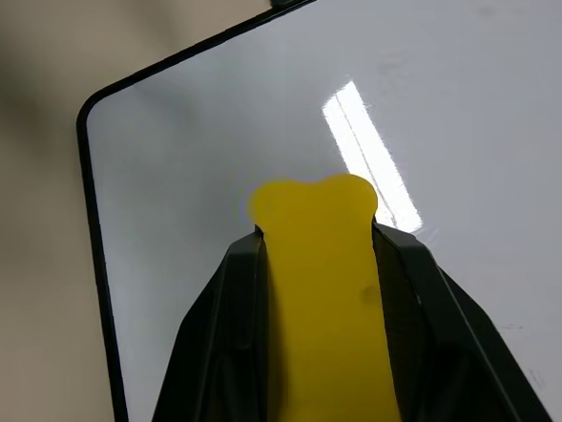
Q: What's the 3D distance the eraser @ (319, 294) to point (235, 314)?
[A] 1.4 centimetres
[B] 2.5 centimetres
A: B
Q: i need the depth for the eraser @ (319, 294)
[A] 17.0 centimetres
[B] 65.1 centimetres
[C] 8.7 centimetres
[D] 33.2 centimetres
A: C
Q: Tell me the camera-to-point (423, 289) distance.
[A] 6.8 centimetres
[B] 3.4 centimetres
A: A
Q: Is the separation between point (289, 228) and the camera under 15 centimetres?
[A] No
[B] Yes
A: B
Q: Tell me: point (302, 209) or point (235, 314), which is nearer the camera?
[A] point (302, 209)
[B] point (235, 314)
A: B
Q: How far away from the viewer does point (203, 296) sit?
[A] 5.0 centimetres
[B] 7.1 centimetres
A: B
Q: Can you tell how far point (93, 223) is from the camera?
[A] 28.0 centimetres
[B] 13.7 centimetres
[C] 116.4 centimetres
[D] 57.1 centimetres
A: B
